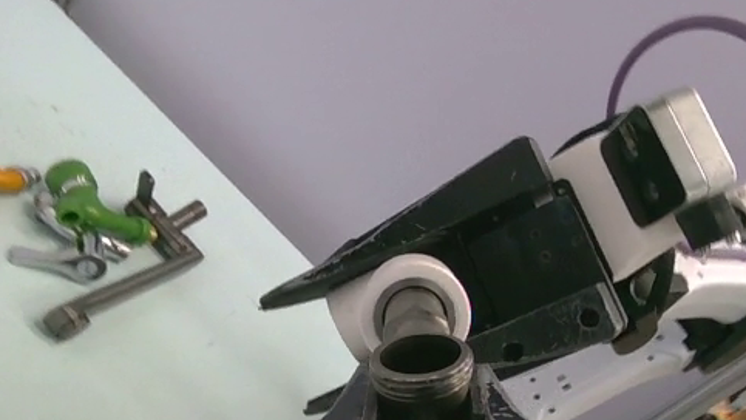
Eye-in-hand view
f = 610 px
To swap the lever at (121,283) and the dark metal faucet at (422,391), which way should someone at the camera slide the dark metal faucet at (422,391), right or left?
Left
If you ran np.fliplr on the photo, which side would the lever at (121,283) appear on, right or left?
Right
